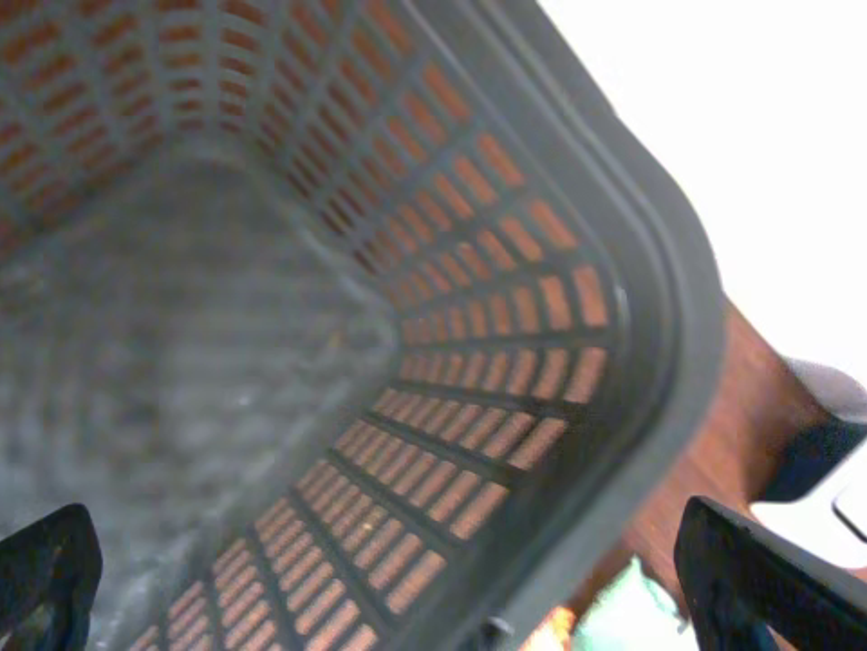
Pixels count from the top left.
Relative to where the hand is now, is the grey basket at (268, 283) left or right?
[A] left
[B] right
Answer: [A] left
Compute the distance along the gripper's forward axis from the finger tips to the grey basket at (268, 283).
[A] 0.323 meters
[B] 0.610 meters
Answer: [A] 0.323 meters
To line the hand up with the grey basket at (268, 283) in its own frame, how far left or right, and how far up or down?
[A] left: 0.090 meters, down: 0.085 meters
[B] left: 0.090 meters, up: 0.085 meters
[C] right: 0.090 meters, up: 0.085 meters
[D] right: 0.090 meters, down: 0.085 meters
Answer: [A] left: 0.090 meters, down: 0.085 meters
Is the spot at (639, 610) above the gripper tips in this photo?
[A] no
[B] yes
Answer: [A] no
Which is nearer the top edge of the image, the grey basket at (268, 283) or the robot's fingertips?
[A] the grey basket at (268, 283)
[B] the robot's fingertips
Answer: [A] the grey basket at (268, 283)
